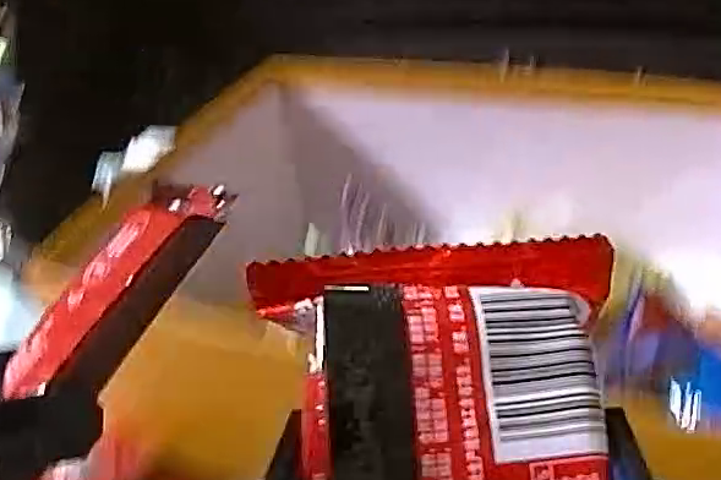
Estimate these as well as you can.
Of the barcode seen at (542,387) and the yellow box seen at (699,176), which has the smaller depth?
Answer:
The barcode is closest.
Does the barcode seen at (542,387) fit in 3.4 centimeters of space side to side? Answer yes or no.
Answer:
Yes.
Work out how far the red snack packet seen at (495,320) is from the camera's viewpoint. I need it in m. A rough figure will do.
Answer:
The depth is 0.11 meters.
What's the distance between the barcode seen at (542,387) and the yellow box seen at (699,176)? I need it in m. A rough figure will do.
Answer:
I get 0.32 meters.
